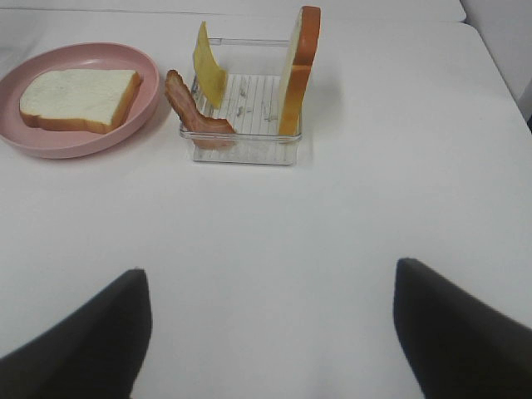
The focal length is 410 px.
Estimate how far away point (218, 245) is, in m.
0.41
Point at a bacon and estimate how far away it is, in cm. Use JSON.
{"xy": [178, 95], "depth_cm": 43.7}
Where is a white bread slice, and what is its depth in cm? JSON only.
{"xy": [89, 100], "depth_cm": 50.7}
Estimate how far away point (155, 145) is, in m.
0.50
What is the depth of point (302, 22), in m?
0.41
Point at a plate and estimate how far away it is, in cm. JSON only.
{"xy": [36, 141], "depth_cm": 49.2}
